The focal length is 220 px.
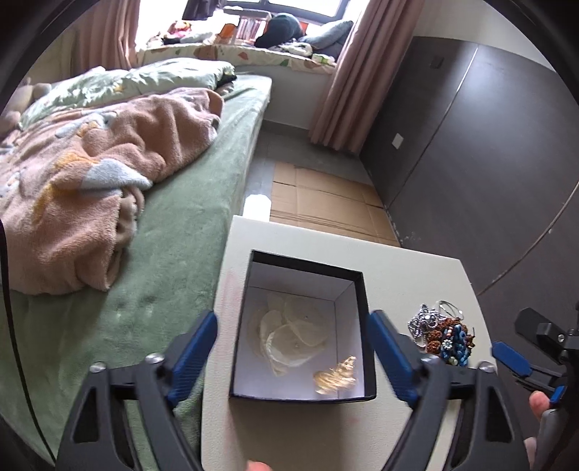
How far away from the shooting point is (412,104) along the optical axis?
0.967 meters

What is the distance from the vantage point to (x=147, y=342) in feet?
0.508

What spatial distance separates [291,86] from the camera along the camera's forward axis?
1.237m

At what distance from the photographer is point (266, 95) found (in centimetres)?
81.6

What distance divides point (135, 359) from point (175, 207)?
19.2 cm

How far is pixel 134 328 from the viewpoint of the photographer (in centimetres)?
15.6

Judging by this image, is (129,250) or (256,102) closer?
(129,250)

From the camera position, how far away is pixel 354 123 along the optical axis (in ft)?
4.492

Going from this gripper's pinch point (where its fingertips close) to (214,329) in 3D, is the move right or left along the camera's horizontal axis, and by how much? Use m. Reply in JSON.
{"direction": "left", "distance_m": 0.038}

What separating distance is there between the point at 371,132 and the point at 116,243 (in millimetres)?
1766

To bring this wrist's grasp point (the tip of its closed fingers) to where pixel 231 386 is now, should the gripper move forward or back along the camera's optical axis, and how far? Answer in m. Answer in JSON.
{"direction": "back", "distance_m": 0.019}

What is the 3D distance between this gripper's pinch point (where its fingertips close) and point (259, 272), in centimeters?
7.5

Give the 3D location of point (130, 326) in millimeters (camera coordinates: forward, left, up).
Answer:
(156, 148, -68)

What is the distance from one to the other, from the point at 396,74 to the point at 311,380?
5.931ft

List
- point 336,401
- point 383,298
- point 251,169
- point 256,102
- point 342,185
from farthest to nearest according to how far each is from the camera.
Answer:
point 342,185, point 251,169, point 256,102, point 383,298, point 336,401

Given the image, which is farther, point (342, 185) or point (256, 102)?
point (342, 185)

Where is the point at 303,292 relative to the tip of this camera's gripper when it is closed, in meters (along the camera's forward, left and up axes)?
(0.093, -0.013, -0.006)

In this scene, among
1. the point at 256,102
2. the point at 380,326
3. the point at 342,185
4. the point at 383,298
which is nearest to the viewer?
the point at 380,326

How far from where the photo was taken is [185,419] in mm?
126

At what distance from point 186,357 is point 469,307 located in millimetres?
417

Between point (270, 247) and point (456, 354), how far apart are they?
0.897ft

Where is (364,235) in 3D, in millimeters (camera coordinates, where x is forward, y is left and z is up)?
(1033, -353, 81)

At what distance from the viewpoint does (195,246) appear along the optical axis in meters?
0.236

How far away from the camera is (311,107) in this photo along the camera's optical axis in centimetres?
136.9

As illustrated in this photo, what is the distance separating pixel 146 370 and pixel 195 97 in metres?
0.547

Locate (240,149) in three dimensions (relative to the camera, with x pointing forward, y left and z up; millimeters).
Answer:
(418, 105, 213)

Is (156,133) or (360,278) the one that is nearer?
(360,278)
